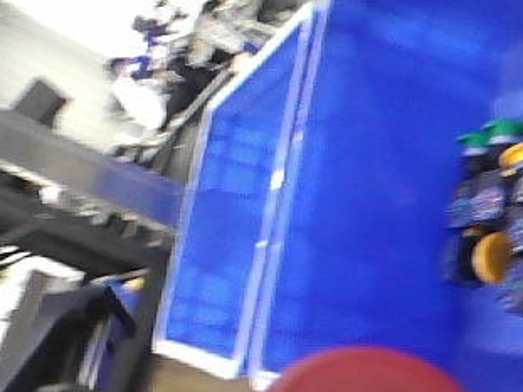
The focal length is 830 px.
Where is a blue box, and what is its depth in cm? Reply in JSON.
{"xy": [229, 209], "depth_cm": 107.8}
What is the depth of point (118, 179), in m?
1.07
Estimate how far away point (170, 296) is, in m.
1.05
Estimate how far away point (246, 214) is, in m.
1.08
